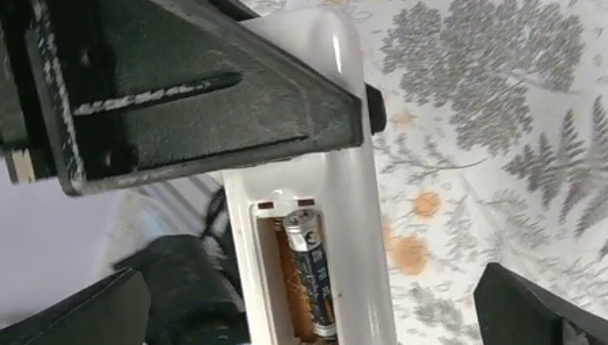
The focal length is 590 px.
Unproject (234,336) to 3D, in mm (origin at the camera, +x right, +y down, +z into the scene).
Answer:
(-51, 119, 421)

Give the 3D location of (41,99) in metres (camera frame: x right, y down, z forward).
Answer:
(-0.074, -0.020, 0.169)

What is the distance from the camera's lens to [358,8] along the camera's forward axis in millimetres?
483

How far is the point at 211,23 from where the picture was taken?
0.529ft

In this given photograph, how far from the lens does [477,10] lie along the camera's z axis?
1.331 ft

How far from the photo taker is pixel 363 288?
0.568 ft

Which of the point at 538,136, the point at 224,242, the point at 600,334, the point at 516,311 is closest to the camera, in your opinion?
the point at 600,334

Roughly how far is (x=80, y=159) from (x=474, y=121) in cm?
29.4

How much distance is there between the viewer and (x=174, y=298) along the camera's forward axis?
398mm

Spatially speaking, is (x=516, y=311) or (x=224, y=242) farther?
(x=224, y=242)

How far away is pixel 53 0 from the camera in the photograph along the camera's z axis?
0.166 meters

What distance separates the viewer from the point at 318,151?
0.160 m

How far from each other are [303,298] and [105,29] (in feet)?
0.328

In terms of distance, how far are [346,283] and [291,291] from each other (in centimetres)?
2.1

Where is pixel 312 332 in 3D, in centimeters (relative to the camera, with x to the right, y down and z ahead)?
(0.3, 5.1, 18.6)

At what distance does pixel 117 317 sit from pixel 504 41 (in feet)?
1.099

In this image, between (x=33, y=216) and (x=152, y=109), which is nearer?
(x=152, y=109)

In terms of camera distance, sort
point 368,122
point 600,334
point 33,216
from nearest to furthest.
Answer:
point 600,334 → point 368,122 → point 33,216

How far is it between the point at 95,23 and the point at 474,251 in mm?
292

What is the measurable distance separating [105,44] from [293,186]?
0.069 metres

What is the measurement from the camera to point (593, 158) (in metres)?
0.340

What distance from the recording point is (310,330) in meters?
0.186

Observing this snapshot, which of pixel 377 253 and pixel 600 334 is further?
pixel 377 253
